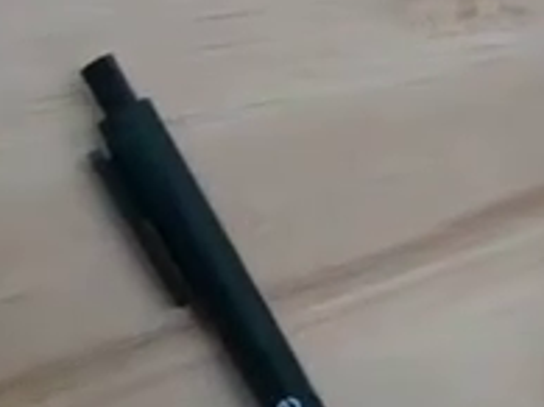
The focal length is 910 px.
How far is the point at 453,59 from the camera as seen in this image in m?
0.184

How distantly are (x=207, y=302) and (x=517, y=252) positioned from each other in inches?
2.59

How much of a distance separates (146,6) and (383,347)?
0.075 m

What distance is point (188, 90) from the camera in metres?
0.165

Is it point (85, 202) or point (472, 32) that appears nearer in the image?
point (85, 202)

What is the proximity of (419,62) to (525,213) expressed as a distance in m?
0.037

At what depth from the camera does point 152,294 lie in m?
0.156

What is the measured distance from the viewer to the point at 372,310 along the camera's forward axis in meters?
0.169

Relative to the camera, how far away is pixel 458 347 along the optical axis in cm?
17.3

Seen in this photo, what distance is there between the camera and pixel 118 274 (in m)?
0.155

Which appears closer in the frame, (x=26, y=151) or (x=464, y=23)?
(x=26, y=151)

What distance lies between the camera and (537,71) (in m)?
0.190

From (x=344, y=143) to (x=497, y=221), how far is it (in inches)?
1.40

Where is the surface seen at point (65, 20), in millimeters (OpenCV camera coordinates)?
(-35, -31, 160)

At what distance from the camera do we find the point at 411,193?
176 mm

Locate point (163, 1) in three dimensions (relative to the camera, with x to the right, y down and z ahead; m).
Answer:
(-0.019, -0.035, 0.166)
